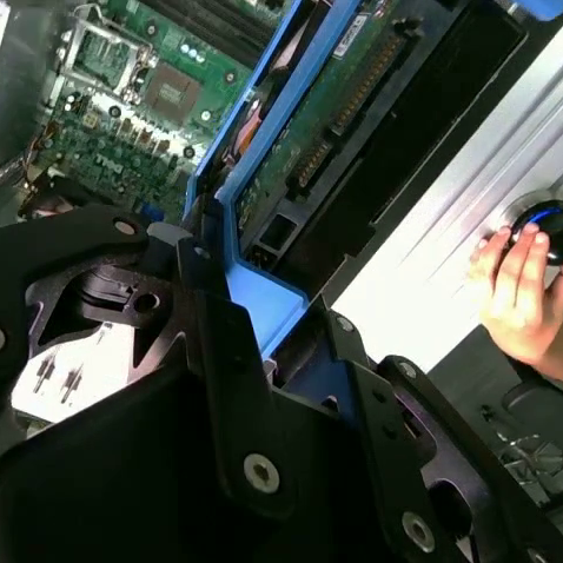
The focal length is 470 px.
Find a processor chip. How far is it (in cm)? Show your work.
Position in the image: (172, 97)
Endpoints: (151, 82), (193, 106)
Span in pixels = √((193 − 151)² + (106 − 82)²) = 48 px
Real span ≈ 4.1 cm
Depth = focal length × real span / span in pixels = 470 × 4.1 / 48 = 40.1 cm
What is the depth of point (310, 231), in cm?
12.9
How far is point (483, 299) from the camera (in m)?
0.489
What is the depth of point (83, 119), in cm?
41.5
